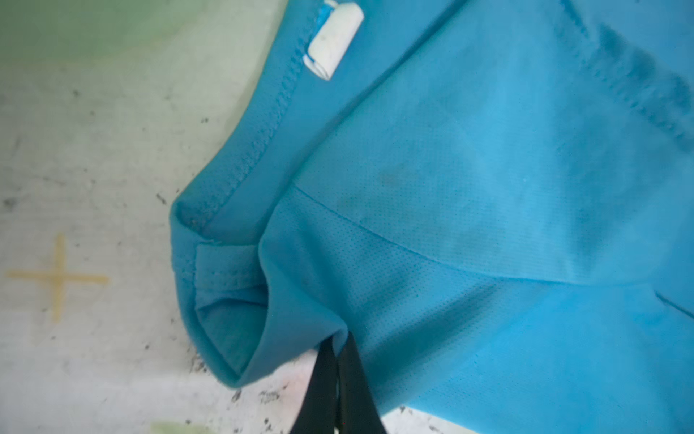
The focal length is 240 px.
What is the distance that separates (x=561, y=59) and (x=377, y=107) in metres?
0.080

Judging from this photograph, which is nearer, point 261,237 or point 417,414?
point 261,237

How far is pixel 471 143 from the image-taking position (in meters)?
0.097

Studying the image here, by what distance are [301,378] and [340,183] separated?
8.4 cm

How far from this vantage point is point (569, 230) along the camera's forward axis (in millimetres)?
101

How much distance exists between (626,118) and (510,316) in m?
0.092

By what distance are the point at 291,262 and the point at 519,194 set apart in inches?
3.80

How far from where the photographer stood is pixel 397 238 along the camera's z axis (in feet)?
0.324

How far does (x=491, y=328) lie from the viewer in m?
0.102

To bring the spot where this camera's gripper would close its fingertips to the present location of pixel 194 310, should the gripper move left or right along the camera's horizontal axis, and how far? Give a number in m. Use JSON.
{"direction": "left", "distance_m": 0.054}

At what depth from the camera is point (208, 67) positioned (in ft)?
0.308

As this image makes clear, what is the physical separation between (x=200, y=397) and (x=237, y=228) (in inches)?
2.82

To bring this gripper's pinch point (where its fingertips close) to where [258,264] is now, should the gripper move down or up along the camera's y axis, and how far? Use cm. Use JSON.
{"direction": "up", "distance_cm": 3.1}

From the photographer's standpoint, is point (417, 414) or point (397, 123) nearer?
point (397, 123)

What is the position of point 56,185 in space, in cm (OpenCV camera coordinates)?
(-10.5, -0.8, 9.0)

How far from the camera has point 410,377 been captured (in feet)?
0.334

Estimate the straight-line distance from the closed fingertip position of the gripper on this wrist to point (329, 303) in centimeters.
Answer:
1.6

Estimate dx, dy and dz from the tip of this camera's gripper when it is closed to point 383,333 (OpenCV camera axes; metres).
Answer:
(0.019, -0.002, 0.007)

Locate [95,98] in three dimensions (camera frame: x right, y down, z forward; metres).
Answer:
(-0.090, -0.038, 0.090)

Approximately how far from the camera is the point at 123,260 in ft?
0.313

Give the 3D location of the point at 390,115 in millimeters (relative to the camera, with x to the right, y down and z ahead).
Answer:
(20, -34, 96)

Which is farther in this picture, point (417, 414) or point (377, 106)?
point (417, 414)

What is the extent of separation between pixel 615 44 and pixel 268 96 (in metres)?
0.144

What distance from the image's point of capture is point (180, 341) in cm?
10.1

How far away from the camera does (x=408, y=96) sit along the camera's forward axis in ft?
0.313
